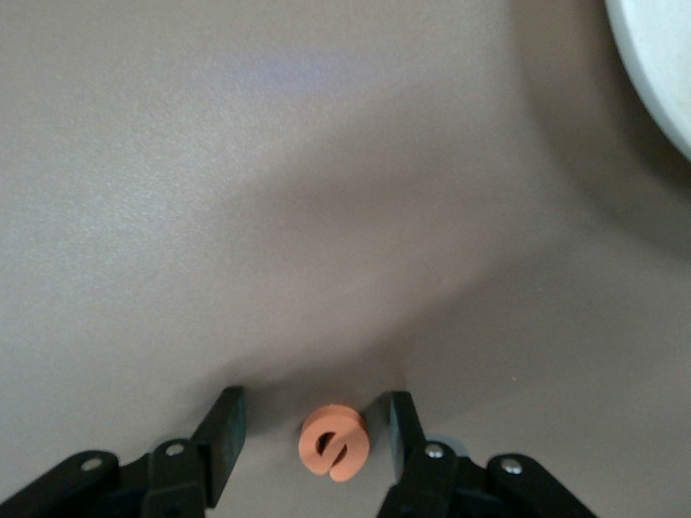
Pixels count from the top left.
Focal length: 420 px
Question: I'm checking: the spot at pixel <328, 321> further than 60 mm from the camera? (yes/no)
Answer: yes

Question: Let me know the depth of the spot at pixel <152, 367>.
Answer: 150 mm

Question: Checking: how far is the spot at pixel <150, 424> from the spot at pixel <328, 321>?
Answer: 77 mm

Question: What's the distance to the spot at pixel <447, 182> from the camera position?
Answer: 141 mm

Question: Is the separation between the spot at pixel <609, 385> and the camera under 70 mm? (yes/no)
Answer: no

Question: How far is the spot at pixel <24, 227> from where the picture was taken?
Answer: 139 mm

